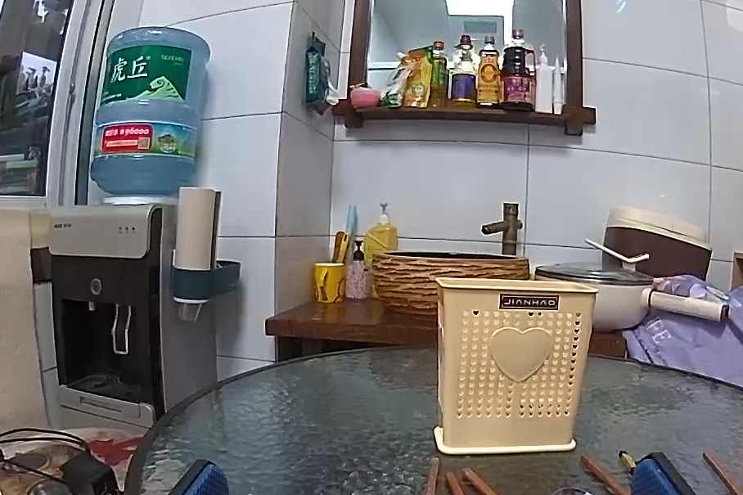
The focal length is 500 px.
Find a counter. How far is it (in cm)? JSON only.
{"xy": [300, 420], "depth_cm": 51.6}
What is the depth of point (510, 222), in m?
1.371
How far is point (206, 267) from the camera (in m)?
0.950
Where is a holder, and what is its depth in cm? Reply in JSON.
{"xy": [513, 373], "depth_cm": 44.1}
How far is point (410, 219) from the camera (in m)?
1.494
